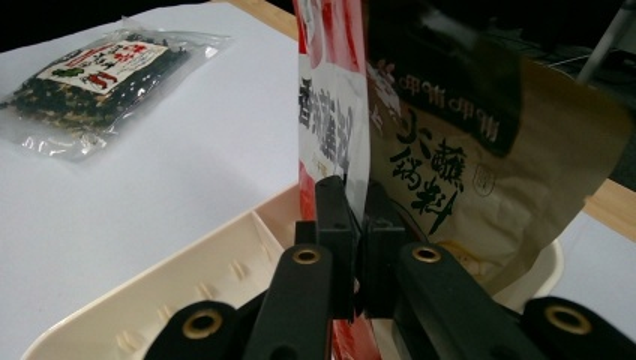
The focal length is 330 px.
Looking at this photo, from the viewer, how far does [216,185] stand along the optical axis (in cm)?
29.6

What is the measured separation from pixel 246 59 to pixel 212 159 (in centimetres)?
19.4

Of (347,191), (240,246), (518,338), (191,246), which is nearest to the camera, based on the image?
(518,338)

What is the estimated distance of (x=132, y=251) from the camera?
0.837ft

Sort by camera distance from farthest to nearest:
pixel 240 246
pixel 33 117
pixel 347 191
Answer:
pixel 33 117
pixel 240 246
pixel 347 191

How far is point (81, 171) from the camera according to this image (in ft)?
1.04

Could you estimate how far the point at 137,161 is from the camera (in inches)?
12.69

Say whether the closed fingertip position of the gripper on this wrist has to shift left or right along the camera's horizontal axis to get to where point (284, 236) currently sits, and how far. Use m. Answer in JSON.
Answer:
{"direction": "left", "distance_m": 0.033}

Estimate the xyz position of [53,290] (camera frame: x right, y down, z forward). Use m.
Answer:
(-0.193, 0.081, 0.236)

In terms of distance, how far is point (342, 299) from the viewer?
8.0cm

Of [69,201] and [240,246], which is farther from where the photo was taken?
[69,201]

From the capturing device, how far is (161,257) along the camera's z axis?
0.820ft

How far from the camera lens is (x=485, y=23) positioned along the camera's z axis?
1.79 m

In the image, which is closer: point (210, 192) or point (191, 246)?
point (191, 246)

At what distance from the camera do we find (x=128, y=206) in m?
0.28

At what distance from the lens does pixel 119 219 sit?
276mm

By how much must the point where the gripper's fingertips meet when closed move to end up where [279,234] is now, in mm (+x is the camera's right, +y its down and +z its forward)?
(-36, 33, 124)

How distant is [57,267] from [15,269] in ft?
0.11

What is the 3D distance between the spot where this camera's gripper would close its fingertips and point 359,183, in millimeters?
28

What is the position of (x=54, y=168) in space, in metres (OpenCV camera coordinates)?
(-0.261, -0.011, 0.321)

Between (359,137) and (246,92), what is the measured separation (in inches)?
13.37

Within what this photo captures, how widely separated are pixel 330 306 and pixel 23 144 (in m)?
0.43

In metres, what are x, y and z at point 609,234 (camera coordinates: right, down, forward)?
(0.221, 0.041, 0.245)

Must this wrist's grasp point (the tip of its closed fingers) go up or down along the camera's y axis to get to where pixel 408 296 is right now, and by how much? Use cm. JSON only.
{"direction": "down", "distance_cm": 1.7}

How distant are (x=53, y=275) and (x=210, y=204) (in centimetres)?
12.4

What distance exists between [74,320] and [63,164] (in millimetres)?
222

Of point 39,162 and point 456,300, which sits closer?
point 456,300
